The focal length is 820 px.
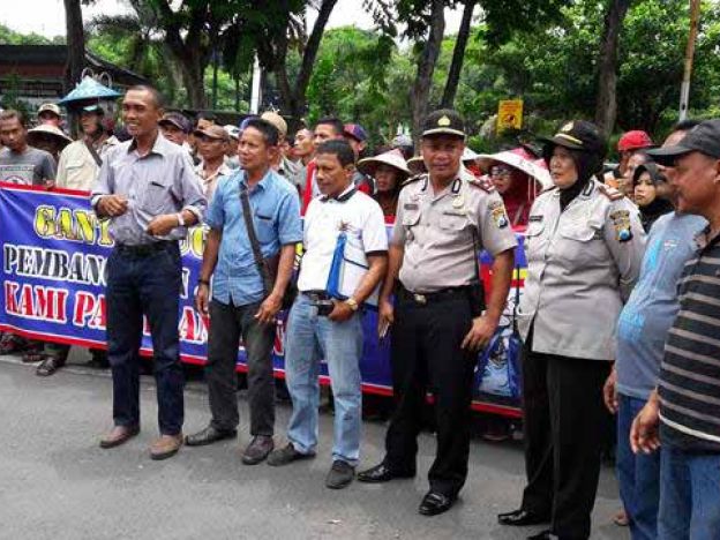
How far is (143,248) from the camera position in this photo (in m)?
4.49

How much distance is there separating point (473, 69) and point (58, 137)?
43.3m

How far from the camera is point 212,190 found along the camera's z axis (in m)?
5.05

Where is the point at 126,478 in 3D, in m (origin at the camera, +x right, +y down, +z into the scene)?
(-1.20, 1.07, 4.22)

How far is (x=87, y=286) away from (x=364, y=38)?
43.4 meters

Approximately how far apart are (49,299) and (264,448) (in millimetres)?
2665

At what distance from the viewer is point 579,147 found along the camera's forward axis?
3325 millimetres

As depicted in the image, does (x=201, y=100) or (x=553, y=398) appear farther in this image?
(x=201, y=100)

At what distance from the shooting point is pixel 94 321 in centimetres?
610

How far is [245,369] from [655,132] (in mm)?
22511

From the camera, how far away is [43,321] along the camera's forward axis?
631cm

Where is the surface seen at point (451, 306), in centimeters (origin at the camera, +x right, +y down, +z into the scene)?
(43, 17, 381)

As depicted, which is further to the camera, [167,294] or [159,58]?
[159,58]

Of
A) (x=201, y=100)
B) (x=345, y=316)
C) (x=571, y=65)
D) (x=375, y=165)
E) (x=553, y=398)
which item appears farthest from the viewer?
(x=571, y=65)

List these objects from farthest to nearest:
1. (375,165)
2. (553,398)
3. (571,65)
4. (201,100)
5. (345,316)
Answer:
(571,65)
(201,100)
(375,165)
(345,316)
(553,398)

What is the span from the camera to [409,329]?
12.9 ft

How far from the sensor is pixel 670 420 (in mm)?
2367

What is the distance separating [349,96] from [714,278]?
151 feet

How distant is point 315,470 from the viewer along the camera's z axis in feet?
14.4

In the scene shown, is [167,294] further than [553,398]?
Yes

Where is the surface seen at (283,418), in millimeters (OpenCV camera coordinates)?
(-496, 959, 5280)

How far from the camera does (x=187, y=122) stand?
7647 millimetres

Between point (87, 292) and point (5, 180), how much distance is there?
4.13 feet
